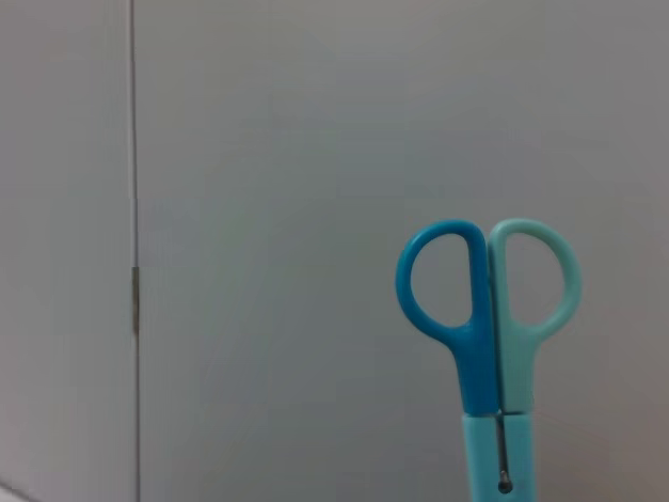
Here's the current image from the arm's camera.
### Is it the case that pixel (512, 151) lies farther from the camera than pixel (261, 175)? Format: JSON
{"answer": false}

### closest to cam between pixel (640, 346) and pixel (234, 224)? Format: JSON
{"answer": "pixel (640, 346)"}

### How far does pixel (158, 134) sit from pixel (318, 16)? (Unit: mm) Format: JSON
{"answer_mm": 133}

### From this vantage point, how far off is pixel (222, 119)? (Unit: mm) Format: JSON
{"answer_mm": 368}

### dist pixel (261, 175) to pixel (640, 346)? (Unit: mm) Format: JSON
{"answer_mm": 206}

